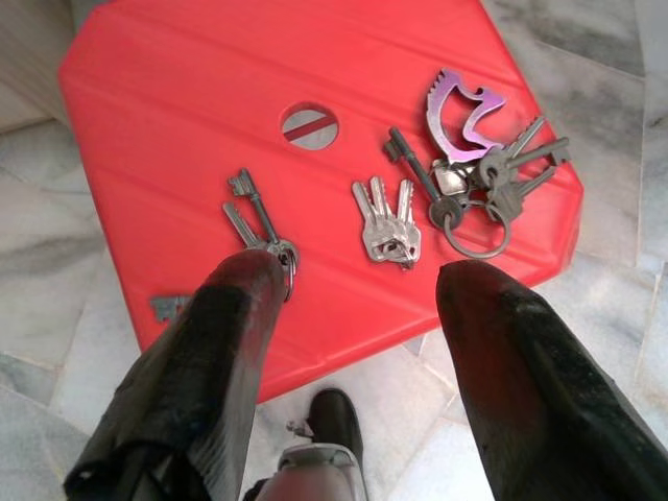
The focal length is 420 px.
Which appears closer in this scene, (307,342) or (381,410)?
(307,342)

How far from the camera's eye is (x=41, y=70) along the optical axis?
620 mm

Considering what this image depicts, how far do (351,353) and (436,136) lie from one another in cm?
12.7

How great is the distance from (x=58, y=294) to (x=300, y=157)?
62.6cm

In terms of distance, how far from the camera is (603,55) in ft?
2.450

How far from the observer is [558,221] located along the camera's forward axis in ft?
0.757

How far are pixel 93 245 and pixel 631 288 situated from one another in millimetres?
877

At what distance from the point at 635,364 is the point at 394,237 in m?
0.632

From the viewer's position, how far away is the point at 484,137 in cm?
23.9

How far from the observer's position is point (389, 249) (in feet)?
0.744

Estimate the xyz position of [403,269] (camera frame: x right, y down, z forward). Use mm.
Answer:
(38, 12, 225)

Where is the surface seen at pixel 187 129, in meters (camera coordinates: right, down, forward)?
(-0.084, -0.068, 0.245)

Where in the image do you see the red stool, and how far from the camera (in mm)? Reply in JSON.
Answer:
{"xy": [209, 84], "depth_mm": 250}

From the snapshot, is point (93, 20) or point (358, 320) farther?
point (93, 20)

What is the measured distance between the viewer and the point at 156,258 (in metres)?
0.232

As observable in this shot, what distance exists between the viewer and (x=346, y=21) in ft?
0.842

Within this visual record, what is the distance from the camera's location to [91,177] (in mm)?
244

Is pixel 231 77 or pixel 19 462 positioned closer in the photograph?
pixel 231 77
